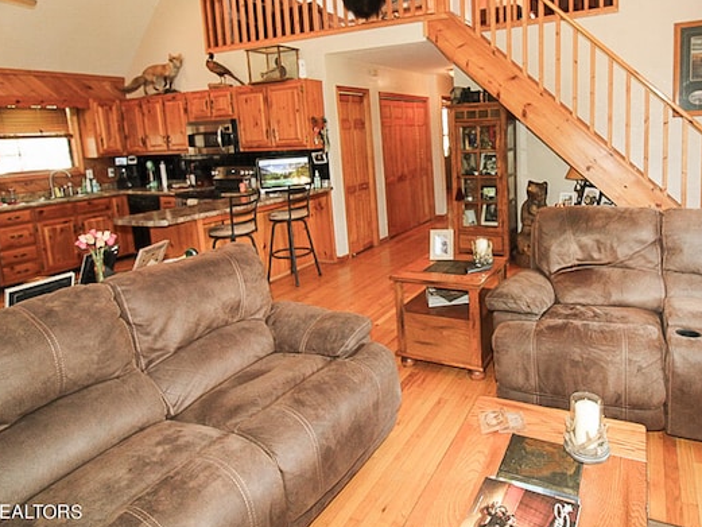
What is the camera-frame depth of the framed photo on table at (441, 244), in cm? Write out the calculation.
Opposite edges: (441, 228), (441, 260)
Physical span across the line of sight ≈ 22.6 cm
Apparent span = 260 - 228 = 32 px
Focal length ≈ 490 px
Distance from the camera = focal length × physical span / apparent span = 490 × 22.6 / 32 = 346.1 cm
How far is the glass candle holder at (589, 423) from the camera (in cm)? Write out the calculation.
Opposite edges: (586, 392), (585, 464)
Physical span across the line of sight ≈ 23.4 cm
Apparent span = √((586 - 585)² + (464 - 392)²) = 72 px
Distance from the camera = focal length × physical span / apparent span = 490 × 23.4 / 72 = 159.2 cm
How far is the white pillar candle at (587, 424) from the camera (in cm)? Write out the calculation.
Opposite edges: (587, 398), (587, 443)
Physical span across the line of sight ≈ 14.9 cm
Apparent span = 443 - 398 = 45 px
Distance from the camera = focal length × physical span / apparent span = 490 × 14.9 / 45 = 162.2 cm
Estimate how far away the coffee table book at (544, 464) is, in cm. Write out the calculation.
Opposite edges: (502, 456), (581, 478)
Physical span across the line of sight ≈ 25.8 cm
Apparent span = √((581 - 502)² + (478 - 456)²) = 82 px
Distance from the camera = focal length × physical span / apparent span = 490 × 25.8 / 82 = 154.2 cm
